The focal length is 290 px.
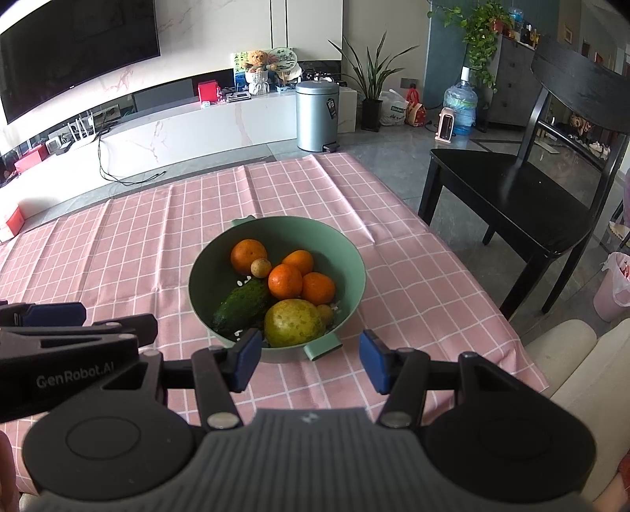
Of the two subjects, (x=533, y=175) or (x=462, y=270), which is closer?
(x=462, y=270)

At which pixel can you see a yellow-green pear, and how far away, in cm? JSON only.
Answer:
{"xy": [293, 323], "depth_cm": 29.9}

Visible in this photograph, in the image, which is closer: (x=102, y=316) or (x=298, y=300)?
(x=298, y=300)

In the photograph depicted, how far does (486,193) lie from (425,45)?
2.11 meters

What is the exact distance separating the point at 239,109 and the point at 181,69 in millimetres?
518

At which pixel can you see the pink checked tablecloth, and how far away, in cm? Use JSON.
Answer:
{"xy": [138, 236], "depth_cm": 50.2}

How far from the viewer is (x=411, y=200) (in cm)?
134.0

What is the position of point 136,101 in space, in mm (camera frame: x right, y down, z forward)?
(-1161, -1093, 1496)

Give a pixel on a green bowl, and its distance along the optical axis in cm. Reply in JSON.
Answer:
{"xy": [354, 260], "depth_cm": 34.9}

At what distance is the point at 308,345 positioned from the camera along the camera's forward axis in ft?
0.84

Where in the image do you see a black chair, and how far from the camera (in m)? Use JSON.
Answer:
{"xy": [512, 185], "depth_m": 0.602}

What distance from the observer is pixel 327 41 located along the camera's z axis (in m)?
1.61

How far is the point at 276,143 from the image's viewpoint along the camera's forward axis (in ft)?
5.80

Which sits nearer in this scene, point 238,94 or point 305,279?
point 305,279

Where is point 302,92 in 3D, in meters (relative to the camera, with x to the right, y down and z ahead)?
(-0.046, -0.957, 1.443)

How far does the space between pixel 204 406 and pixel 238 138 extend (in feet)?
6.15

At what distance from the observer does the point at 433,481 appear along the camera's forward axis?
1.45 inches

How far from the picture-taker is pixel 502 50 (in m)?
1.58

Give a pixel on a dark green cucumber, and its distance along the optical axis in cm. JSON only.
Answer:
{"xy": [242, 305], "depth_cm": 30.7}

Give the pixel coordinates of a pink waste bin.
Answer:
(616, 286)

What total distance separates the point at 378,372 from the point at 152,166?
191.9cm

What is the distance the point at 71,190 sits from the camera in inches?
56.01

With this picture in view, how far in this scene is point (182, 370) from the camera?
0.09m
